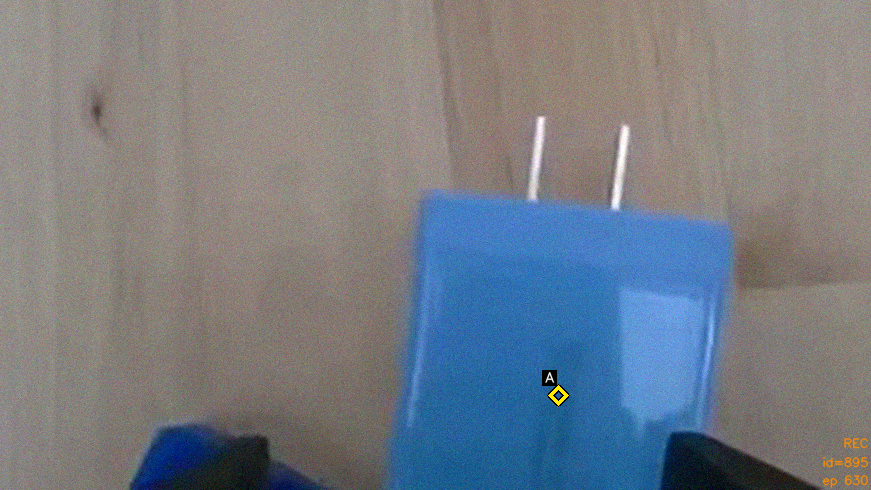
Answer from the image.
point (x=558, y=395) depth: 5 in.
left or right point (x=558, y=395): Right.
